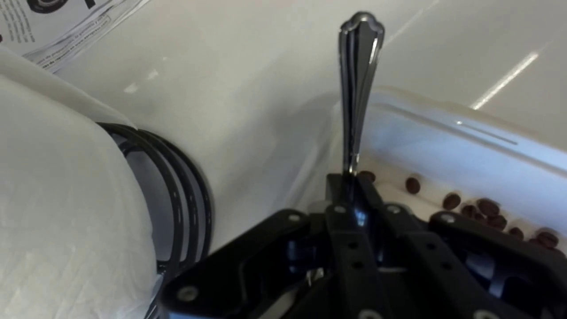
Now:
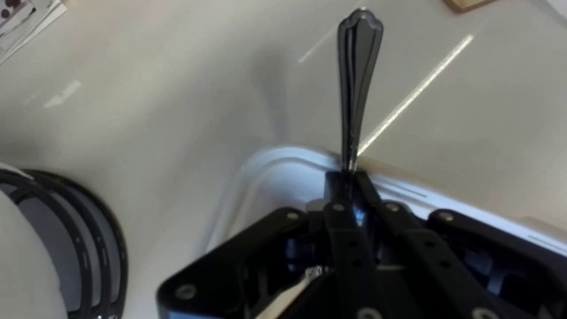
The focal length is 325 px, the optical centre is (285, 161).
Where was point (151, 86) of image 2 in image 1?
[246, 63]
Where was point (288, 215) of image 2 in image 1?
on the gripper
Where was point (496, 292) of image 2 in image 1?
on the gripper
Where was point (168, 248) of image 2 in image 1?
[252, 214]
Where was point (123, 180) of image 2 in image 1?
[215, 147]
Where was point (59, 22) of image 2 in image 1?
[169, 5]
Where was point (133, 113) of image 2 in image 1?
[228, 87]
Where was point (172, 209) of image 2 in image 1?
[258, 177]
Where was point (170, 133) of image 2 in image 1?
[261, 106]
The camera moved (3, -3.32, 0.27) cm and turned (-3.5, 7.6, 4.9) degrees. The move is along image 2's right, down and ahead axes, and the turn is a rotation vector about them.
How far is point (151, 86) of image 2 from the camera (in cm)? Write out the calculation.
In image 1: (246, 63)
Lens distortion: small
Corrected for the turn = (246, 63) rotated by (3.5, -7.6, -4.9) degrees = (190, 44)
Parallax in y = 44 − 86 = -42 px
Pixels from centre = 44 − 161 = -117 px
Depth = (focal length × move down − pixels from centre × move ahead) / parallax = (325 × (-3.32) − (-117) × 0.27) / (-42) = (-1079 − (-31.59)) / (-42) = -1047.41 / (-42) = 24.9 cm
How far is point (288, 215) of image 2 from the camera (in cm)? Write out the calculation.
In image 1: it moves with the camera, so can't triangulate
Estimated depth ≈ 11.9 cm
